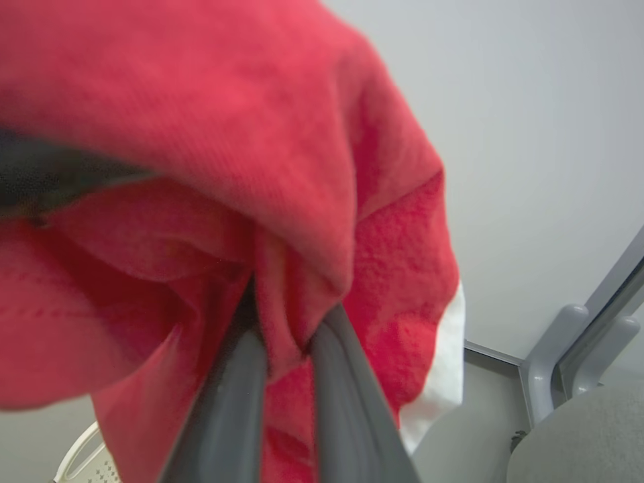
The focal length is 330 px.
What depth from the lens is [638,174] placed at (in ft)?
1.500

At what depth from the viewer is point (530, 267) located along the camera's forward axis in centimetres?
57.3

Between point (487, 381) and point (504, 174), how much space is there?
1.495 feet

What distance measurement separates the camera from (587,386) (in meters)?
0.635

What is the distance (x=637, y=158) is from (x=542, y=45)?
0.198m

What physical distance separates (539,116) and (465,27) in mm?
156

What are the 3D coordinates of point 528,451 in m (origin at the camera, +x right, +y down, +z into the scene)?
(0.263, 0.268, 0.429)

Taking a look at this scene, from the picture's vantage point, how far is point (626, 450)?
0.986ft

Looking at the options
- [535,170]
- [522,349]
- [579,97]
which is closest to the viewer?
[579,97]

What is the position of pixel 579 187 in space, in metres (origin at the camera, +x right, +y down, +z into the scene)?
(0.368, -0.078, 0.489)

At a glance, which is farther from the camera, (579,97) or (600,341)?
(600,341)

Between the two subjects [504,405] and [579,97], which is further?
[504,405]

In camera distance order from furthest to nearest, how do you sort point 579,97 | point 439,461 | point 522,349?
1. point 522,349
2. point 439,461
3. point 579,97

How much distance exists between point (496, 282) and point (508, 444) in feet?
0.977

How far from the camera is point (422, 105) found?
1.642ft

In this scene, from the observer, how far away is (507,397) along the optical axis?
0.692m

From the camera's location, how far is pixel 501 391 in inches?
27.69

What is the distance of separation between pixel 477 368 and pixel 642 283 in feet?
1.118

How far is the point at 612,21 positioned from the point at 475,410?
0.651 meters

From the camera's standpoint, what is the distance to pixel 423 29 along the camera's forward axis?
45.3cm

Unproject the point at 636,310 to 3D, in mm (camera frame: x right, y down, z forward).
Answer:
(516, 114, 557)

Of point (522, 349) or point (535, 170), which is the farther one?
point (522, 349)

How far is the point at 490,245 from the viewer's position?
576mm
